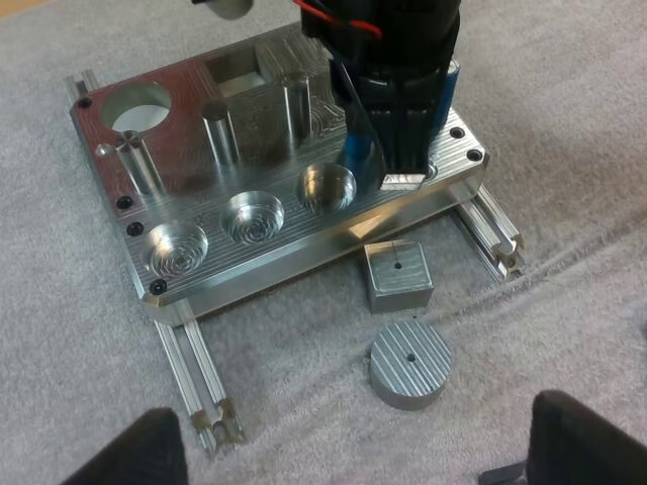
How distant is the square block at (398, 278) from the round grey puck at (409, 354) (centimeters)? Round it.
approximately 5 centimetres
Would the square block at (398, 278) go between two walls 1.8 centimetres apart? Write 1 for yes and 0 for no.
0
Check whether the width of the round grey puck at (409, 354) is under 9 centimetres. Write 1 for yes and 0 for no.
1
